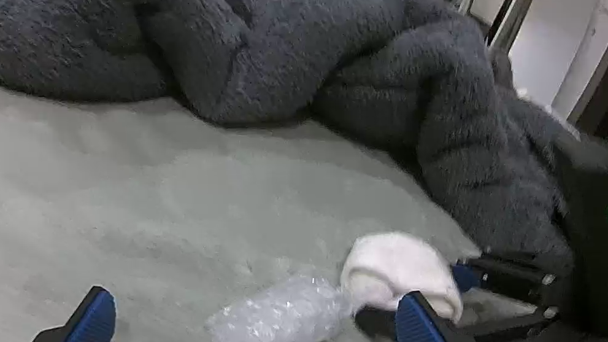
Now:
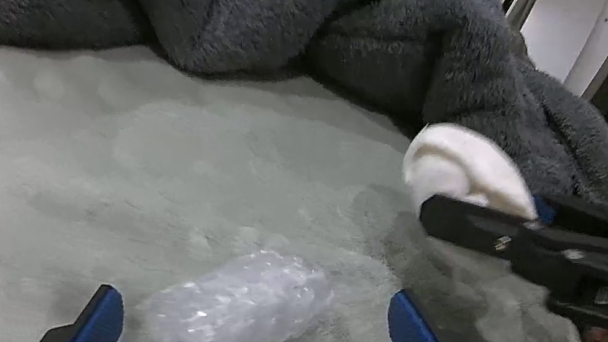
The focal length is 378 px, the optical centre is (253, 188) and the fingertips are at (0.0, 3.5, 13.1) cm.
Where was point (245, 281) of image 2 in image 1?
[289, 298]
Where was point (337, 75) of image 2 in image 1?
[341, 120]
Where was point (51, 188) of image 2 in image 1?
[115, 231]
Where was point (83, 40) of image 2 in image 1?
[118, 94]
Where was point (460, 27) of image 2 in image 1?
[447, 75]
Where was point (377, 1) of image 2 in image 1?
[375, 53]
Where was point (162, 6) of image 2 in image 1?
[190, 67]
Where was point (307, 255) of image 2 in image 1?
[330, 278]
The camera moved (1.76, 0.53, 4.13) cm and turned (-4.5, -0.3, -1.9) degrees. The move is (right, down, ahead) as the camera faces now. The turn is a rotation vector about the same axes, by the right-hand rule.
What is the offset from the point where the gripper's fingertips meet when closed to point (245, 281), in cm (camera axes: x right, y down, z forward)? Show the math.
In image 1: (289, 298)
Lens distortion: small
Without the rotation = (289, 298) rotated by (4.5, 0.3, 1.9) degrees = (287, 268)
Disparity in x = 287 - 245 = 42 px
Pixels from centre = 287 - 253 = 34 px
Depth = (focal length * move right - pixels from centre * move ahead) / disparity = (378 * 1.76 - 34 * 4.13) / 42 = (665.28 - 140.42) / 42 = 524.86 / 42 = 12.5 cm
Right of the camera = (x - centre x) * depth / focal length = (245 - 253) * 12.5 / 378 = -0.3 cm
Down from the camera = (y - centre y) * depth / focal length = (281 - 188) * 12.5 / 378 = 3.1 cm
Offset = (right, down, depth) - fingertips = (-0.3, 3.1, 12.5) - (0.0, 3.5, 13.1) = (-0.3, -0.4, -0.6) cm
If I closed now, would that point be between the fingertips? yes
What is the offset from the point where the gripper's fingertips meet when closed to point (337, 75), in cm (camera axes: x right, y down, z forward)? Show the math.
In image 1: (341, 120)
Lens distortion: too large to triangulate
Estimated depth: about 31.1 cm
Right of the camera: about 7.3 cm
Down from the camera: about -9.8 cm
Offset = (right, down, depth) - fingertips = (7.3, -9.8, 31.1) - (0.0, 3.5, 13.1) = (7.3, -13.3, 18.0) cm
If I closed now, would that point be between the fingertips? no
